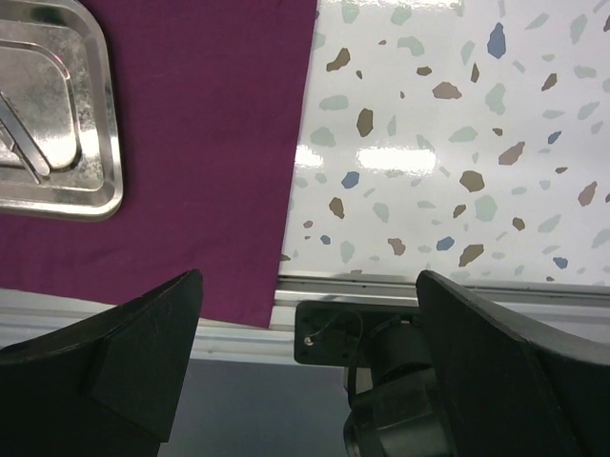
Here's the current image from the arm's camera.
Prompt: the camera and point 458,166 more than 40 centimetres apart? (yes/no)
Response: No

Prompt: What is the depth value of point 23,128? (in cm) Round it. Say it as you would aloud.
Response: Twenty-eight centimetres

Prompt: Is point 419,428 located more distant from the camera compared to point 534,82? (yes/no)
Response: No

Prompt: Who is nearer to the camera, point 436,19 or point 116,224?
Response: Point 436,19

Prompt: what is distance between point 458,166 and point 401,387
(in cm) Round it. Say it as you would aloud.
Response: Seventeen centimetres

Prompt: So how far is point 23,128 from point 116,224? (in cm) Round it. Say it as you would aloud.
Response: Ten centimetres

